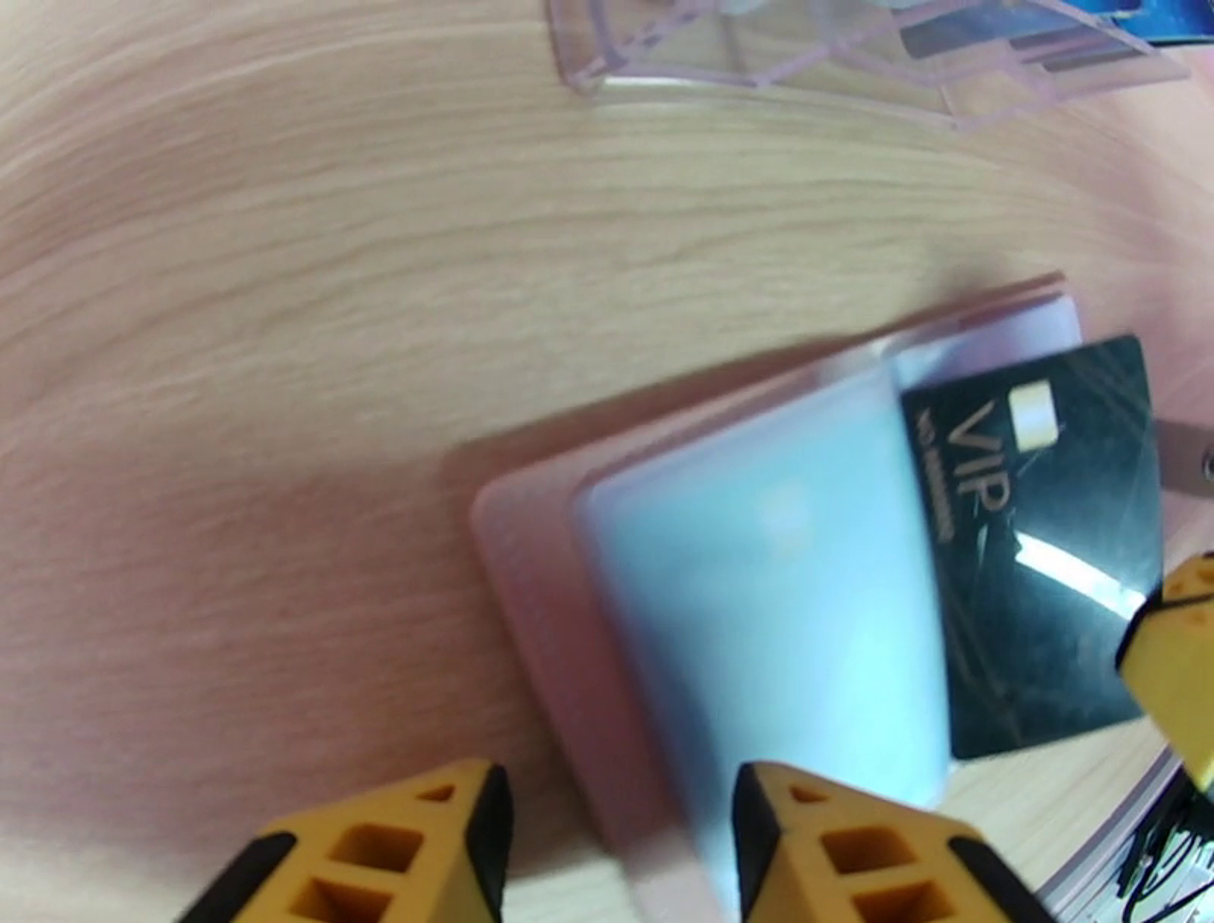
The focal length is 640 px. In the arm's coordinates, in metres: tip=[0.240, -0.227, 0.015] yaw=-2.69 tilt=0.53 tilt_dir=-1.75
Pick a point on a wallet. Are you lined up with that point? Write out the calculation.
Wallet: at (524, 609)
Where the gripper would land: (607, 762)
Error right in the image: about -0.013 m
Error up in the image: about 0.028 m
Image right, in the arm's axes = (cos(yaw), sin(yaw)) = (cos(-2.69), sin(-2.69)) = (-0.900, -0.436)
Image up, in the arm's axes = (-sin(yaw), cos(yaw)) = (0.436, -0.900)
Move = error right * image right + error up * image up = -0.013 * (-0.900, -0.436) + 0.028 * (0.436, -0.900) = (0.024, -0.020) m
New position = tip + move = (0.240, -0.227) + (0.024, -0.020) = (0.264, -0.247) m
Length of the move = sqrt(0.024^2 + (-0.020)^2) = 0.031 m
Lined up (within 0.02 m)? 0.031 >= 0.02, so no
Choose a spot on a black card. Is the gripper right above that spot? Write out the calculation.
Black card: at (1031, 563)
Where the gripper would land: (607, 762)
Error right in the image: about 0.079 m
Error up in the image: about 0.030 m
Image right, in the arm's axes = (cos(yaw), sin(yaw)) = (cos(-2.69), sin(-2.69)) = (-0.900, -0.436)
Image up, in the arm's axes = (-sin(yaw), cos(yaw)) = (0.436, -0.900)
Move = error right * image right + error up * image up = 0.079 * (-0.900, -0.436) + 0.030 * (0.436, -0.900) = (-0.058, -0.061) m
New position = tip + move = (0.240, -0.227) + (-0.058, -0.061) = (0.182, -0.288) m
Length of the move = sqrt((-0.058)^2 + (-0.061)^2) = 0.084 m
Lined up (within 0.02 m)? 0.084 >= 0.02, so no
